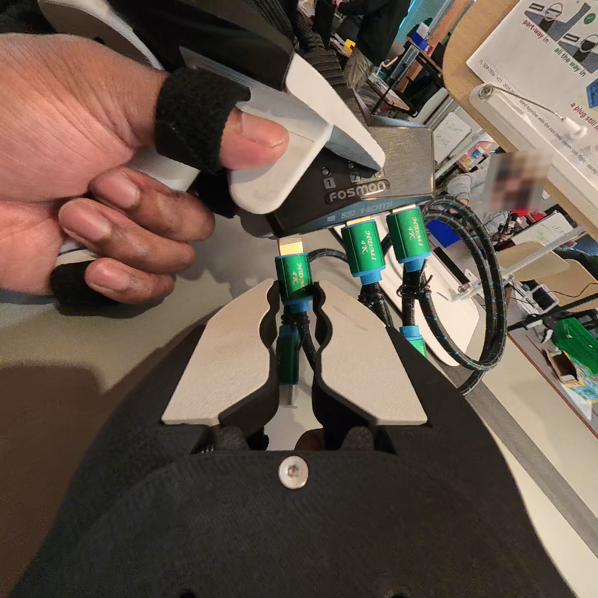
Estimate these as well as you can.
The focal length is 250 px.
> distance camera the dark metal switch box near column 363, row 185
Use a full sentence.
The distance between the lens and the dark metal switch box near column 363, row 185 is 12.4 centimetres.
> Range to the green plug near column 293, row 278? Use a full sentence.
The range from the camera to the green plug near column 293, row 278 is 13.3 centimetres.
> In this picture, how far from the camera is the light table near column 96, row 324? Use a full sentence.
From where the picture was taken, the light table near column 96, row 324 is about 13.5 centimetres away.
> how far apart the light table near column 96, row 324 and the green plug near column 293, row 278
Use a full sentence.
distance from the light table near column 96, row 324 to the green plug near column 293, row 278 is roughly 10.9 centimetres
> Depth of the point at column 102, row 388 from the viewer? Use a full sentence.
From where the picture was taken, the point at column 102, row 388 is about 12.3 centimetres away.
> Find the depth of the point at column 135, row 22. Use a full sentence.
The depth of the point at column 135, row 22 is 8.8 centimetres.
